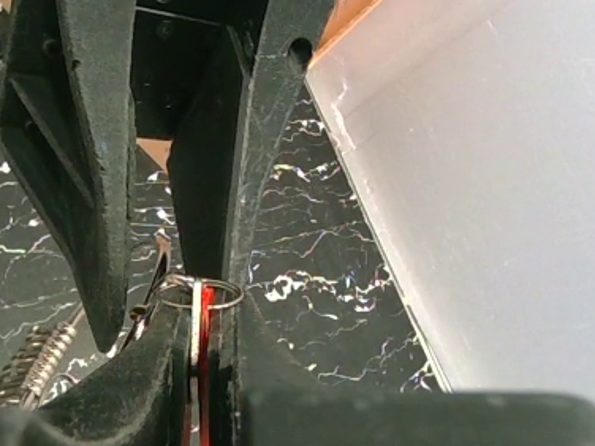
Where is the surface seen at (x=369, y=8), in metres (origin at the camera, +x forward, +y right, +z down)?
(0.736, 0.083, -0.250)

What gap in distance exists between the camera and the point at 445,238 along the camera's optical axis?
0.777 meters

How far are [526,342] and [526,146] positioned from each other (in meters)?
0.222

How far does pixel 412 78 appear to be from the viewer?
2.544 feet

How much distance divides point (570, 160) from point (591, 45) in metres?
0.115

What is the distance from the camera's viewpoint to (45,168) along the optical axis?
0.570 ft

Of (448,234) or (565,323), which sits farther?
(448,234)

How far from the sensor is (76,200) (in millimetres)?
168

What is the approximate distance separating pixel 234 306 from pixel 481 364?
701 millimetres

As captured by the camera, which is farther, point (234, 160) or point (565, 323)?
point (565, 323)

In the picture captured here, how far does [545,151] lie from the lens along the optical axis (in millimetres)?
685

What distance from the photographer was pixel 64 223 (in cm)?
16.6

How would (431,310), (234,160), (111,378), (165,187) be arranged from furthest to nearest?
(431,310) → (165,187) → (234,160) → (111,378)

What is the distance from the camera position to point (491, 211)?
73.4cm

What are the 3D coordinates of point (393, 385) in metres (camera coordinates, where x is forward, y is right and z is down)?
(0.724, 0.109, 0.186)

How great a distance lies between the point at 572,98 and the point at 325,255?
0.307 m

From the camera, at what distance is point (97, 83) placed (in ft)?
0.457

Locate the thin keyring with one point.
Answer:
[228,294]
